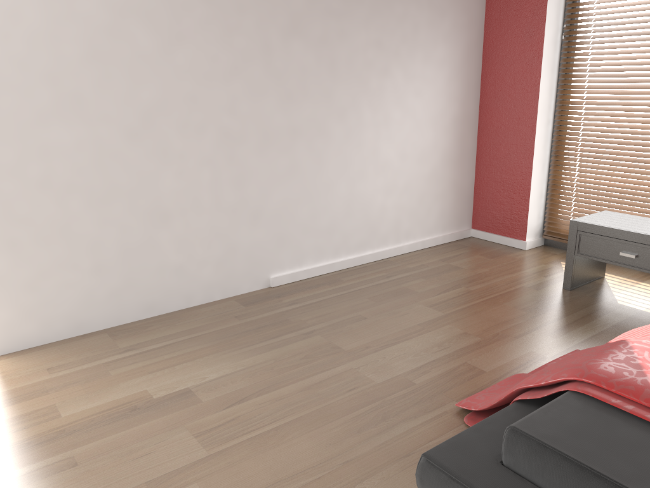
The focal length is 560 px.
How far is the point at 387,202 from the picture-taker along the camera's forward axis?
12.8 ft

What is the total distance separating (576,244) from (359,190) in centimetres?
136

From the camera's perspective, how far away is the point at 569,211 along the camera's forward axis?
4010mm

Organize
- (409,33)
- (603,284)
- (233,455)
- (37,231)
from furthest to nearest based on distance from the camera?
(409,33), (603,284), (37,231), (233,455)

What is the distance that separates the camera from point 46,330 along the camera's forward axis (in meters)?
2.72

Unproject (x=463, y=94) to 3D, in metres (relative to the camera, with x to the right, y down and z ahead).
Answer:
(1.02, -1.10, 4.14)

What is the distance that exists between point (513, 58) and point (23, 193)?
3.23 meters

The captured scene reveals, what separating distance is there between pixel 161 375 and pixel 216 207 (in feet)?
3.44

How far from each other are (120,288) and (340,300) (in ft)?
3.92

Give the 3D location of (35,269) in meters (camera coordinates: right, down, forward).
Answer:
(-1.35, 0.12, 2.63)

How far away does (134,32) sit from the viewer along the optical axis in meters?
2.67

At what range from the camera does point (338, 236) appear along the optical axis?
3.70 metres

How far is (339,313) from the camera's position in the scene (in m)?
3.05

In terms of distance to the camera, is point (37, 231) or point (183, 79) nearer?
point (37, 231)

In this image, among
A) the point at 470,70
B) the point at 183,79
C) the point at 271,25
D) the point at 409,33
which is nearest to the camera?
the point at 183,79

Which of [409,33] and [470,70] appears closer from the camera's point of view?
[409,33]

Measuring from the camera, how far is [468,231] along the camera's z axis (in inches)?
177

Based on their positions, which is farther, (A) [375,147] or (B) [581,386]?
(A) [375,147]

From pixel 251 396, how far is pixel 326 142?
1.77 m

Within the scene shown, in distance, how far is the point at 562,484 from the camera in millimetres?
1403

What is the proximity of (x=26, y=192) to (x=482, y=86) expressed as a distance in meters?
3.18

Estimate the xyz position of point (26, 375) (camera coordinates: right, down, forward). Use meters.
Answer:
(-1.29, 0.57, 2.43)

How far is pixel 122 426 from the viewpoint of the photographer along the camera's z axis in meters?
2.06
